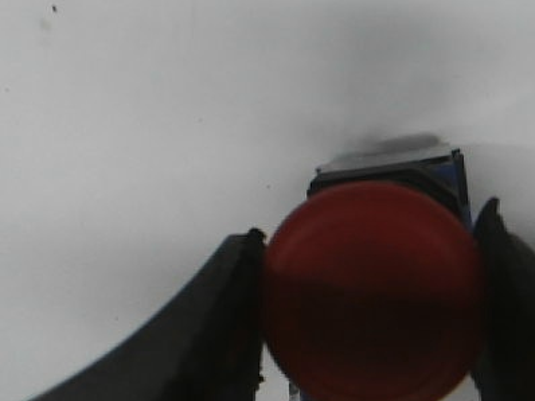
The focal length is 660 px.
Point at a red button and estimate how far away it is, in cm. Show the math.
Pixel: (373, 279)
Edges: (262, 299), (483, 299)
Span in the image = 483 - 262 = 221 px
Real span ~ 3.7 cm
Depth = focal length * real span / span in the image = 660 * 3.7 / 221 = 11.0 cm
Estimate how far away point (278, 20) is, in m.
0.18
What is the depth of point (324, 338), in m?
0.11
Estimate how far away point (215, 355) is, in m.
0.09
